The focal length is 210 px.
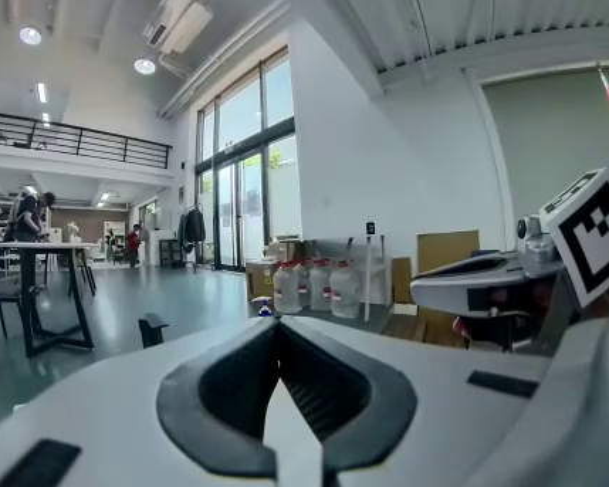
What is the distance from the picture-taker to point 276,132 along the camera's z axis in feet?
10.87

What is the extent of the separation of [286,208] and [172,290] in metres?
2.20

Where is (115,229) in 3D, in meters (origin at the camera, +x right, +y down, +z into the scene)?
(-5.573, -0.232, 4.936)

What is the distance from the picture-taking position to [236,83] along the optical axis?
3.84m

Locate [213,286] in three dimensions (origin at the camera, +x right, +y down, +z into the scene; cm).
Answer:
(-141.9, 71.2, 322.8)

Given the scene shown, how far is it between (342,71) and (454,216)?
88.90 inches

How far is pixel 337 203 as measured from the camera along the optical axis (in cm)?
263.7

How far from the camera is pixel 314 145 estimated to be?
8.907ft

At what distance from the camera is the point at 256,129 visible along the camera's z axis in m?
3.67

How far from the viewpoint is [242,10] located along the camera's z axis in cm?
256.5

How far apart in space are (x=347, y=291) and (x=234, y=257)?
2.85 m

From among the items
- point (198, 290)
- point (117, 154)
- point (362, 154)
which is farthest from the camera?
point (117, 154)

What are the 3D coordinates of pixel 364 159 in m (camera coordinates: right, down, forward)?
(0.723, -0.964, 2.388)

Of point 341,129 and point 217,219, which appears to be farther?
point 217,219

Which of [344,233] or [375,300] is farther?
[344,233]

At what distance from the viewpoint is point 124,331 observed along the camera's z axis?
4.604 ft

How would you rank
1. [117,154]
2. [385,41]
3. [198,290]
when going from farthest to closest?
[117,154] → [198,290] → [385,41]

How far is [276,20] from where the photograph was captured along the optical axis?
2.63 metres

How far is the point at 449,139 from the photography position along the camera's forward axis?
1.86 metres

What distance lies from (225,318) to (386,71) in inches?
127.42

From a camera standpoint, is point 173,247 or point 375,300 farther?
point 173,247

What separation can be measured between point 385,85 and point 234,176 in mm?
3140

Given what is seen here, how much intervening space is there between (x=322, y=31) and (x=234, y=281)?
3.55 metres
